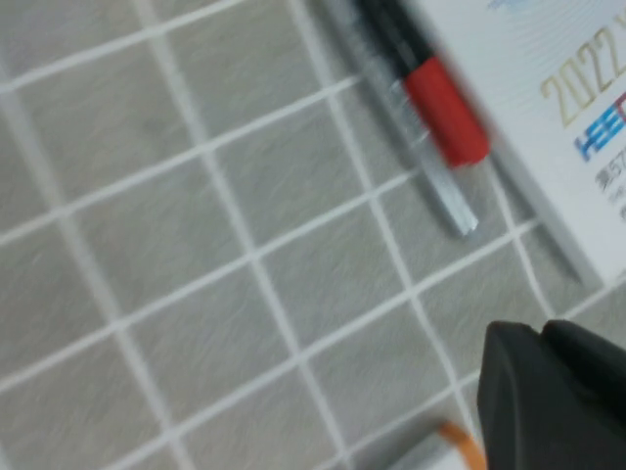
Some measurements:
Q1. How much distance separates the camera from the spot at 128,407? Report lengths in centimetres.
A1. 18.9 cm

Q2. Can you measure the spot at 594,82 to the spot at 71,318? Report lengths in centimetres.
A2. 20.4 cm

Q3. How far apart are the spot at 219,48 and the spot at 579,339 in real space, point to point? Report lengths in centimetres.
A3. 14.3 cm

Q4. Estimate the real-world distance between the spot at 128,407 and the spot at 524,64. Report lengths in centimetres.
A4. 18.1 cm

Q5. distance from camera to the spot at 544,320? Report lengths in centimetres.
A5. 23.1 cm

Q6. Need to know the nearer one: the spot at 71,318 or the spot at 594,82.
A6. the spot at 71,318

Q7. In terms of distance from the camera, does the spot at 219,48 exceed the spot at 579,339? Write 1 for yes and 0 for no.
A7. 1

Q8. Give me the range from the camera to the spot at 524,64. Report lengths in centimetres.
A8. 21.7 cm

